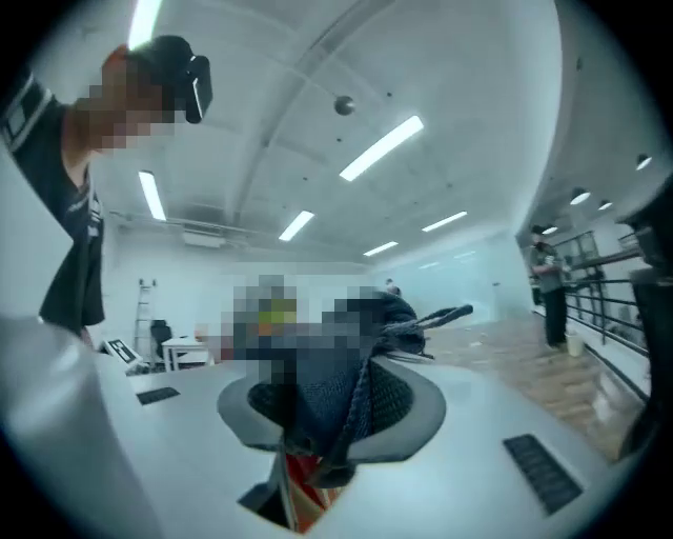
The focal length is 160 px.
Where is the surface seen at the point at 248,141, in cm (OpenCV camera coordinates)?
(-129.1, -190.3, 185.3)

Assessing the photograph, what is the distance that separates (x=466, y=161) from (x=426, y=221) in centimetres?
228.3

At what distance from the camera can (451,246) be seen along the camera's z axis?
4320mm

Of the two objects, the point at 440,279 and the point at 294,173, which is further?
the point at 440,279

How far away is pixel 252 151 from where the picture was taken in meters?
2.019

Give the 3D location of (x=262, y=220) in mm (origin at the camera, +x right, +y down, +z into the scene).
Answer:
(-1953, -1284, 4011)

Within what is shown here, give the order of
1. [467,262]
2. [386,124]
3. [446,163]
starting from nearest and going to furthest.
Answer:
1. [386,124]
2. [446,163]
3. [467,262]

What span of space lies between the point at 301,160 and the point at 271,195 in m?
1.104

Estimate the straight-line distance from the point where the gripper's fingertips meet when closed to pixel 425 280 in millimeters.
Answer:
5688

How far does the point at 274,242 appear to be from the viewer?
440.4 cm

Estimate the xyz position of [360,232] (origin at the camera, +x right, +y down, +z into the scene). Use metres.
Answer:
(0.899, -1.254, 5.458)

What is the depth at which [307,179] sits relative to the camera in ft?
9.891

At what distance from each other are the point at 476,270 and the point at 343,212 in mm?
4179

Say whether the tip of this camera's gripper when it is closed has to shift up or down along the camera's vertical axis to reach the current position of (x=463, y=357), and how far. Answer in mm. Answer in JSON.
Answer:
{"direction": "down", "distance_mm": 1442}

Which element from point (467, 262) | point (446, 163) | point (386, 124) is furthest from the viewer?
point (467, 262)

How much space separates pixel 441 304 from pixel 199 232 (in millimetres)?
6821

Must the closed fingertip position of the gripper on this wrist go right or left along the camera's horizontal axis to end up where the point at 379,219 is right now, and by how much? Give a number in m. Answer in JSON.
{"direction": "right", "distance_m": 1.426}

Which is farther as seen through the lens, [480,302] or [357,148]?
[480,302]

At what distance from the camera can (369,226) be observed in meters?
5.198

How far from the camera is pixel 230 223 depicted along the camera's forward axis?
3474 millimetres

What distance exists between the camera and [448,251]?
4387 millimetres

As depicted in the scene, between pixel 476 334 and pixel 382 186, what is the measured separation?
4.193 meters

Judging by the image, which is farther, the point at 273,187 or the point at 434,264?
the point at 434,264

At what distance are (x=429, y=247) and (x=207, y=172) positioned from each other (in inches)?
245.42

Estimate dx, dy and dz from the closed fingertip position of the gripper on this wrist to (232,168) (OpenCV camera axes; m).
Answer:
(-1.753, -1.770, 2.120)

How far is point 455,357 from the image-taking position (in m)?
2.123

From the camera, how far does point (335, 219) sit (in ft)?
14.861
